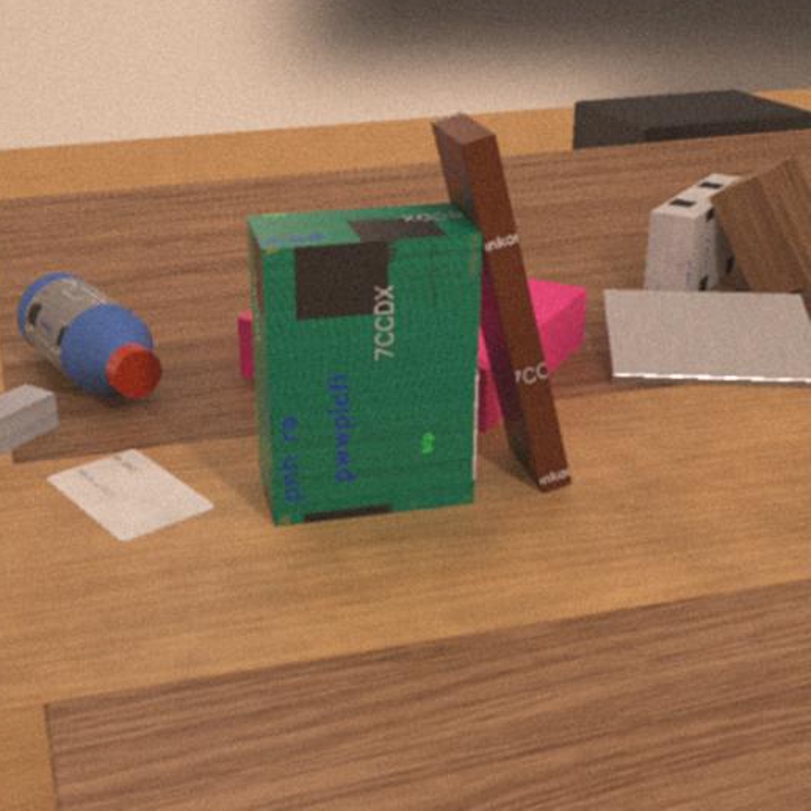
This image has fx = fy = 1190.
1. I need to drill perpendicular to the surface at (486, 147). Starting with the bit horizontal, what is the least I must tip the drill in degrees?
1°
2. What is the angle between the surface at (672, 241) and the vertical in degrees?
0°
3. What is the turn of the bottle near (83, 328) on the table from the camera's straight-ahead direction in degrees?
36°
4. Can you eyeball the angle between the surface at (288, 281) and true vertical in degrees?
0°
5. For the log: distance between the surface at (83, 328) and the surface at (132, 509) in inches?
6.0 inches
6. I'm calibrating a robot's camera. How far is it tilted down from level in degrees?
25°
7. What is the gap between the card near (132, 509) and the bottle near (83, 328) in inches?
1.7 inches
